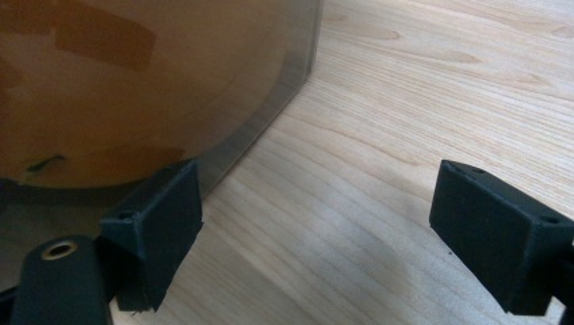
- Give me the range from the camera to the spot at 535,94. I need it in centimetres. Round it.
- ~16 centimetres
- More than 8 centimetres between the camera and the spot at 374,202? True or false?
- True
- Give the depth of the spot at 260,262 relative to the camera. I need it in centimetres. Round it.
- ~11 centimetres
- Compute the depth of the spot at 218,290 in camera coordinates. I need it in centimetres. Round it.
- ~11 centimetres
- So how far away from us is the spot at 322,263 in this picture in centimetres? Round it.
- ~11 centimetres
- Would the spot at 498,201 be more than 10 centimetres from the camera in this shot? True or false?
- False
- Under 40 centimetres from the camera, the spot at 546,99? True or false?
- True
